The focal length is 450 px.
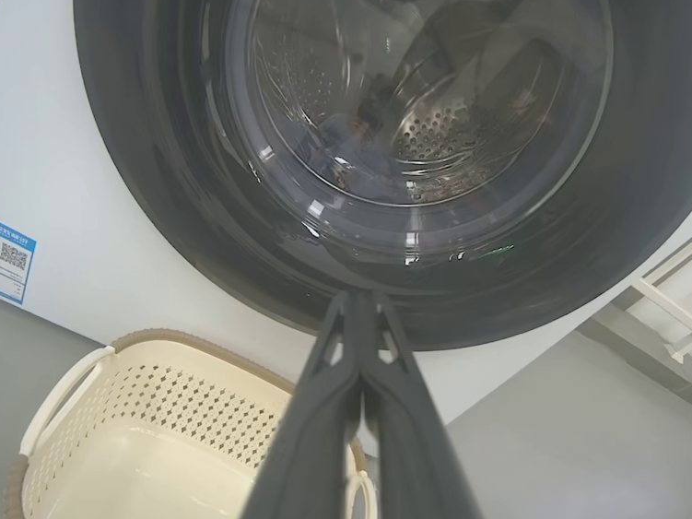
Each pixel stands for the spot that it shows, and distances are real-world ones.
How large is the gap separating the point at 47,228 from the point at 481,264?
1.362 ft

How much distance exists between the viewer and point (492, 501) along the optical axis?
0.72m

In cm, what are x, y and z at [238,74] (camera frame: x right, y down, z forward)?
(-8.7, -14.8, 35.3)

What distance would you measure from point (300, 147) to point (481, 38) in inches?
6.86

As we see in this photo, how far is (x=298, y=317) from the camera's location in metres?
0.42

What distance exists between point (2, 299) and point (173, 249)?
233 millimetres

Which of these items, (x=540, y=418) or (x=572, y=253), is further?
(x=540, y=418)

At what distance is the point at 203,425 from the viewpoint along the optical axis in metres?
0.52

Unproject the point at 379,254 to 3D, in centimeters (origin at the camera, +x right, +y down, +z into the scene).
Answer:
(3.1, -0.4, 42.2)

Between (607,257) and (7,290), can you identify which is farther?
(7,290)

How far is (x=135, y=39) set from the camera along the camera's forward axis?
0.991ft

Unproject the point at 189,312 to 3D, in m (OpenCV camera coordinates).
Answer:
(-0.166, 0.055, 0.494)

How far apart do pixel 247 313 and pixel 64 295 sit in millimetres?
199

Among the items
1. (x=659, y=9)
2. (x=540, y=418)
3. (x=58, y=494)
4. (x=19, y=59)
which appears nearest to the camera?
(x=659, y=9)

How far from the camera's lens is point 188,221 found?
384mm

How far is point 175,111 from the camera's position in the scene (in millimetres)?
337

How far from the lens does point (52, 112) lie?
1.210 ft

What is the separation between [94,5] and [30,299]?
1.153 feet

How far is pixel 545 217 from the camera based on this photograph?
0.37 m

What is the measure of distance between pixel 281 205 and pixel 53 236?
236 millimetres

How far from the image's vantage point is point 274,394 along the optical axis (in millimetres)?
493

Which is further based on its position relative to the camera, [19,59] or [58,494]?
[58,494]

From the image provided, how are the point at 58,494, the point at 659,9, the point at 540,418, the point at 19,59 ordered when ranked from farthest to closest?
the point at 540,418
the point at 58,494
the point at 19,59
the point at 659,9
